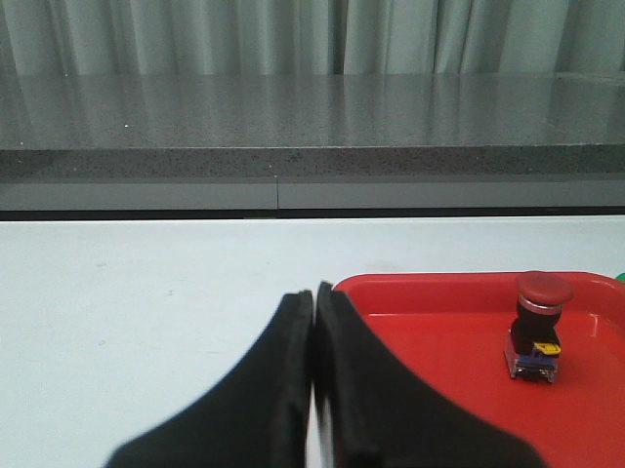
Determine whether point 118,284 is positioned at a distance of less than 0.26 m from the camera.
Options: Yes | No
No
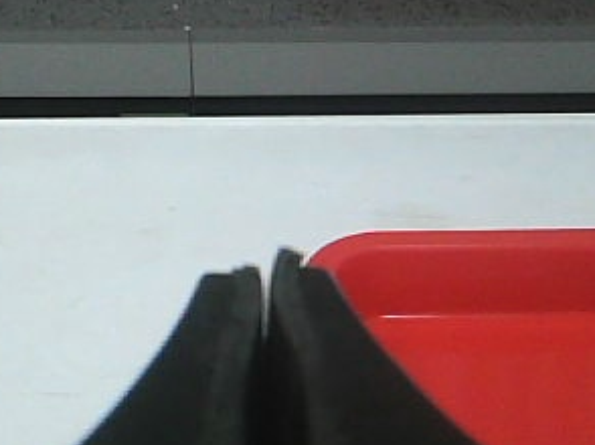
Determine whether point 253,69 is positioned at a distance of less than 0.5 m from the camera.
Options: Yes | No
No
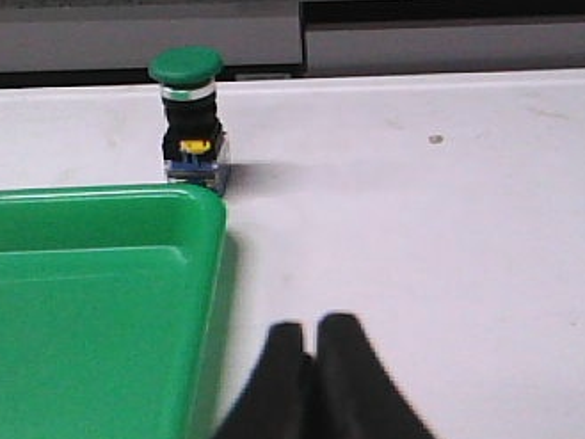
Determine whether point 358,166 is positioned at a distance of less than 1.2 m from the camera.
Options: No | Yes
Yes
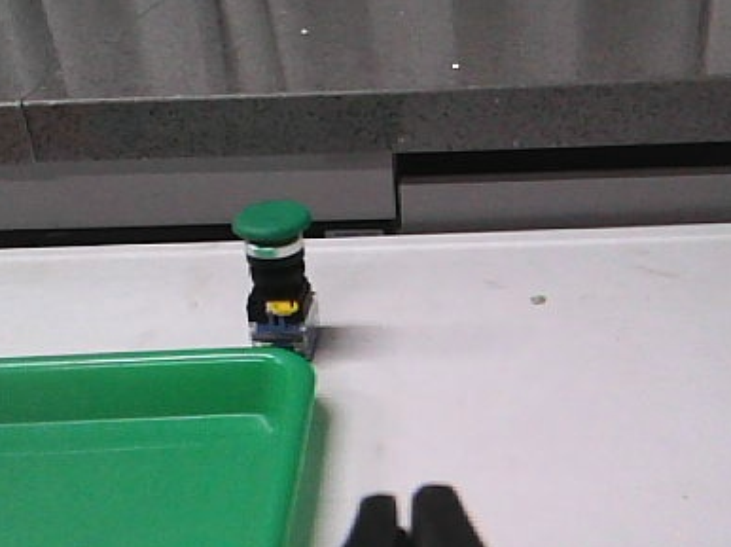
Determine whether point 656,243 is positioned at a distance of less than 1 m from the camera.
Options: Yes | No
Yes
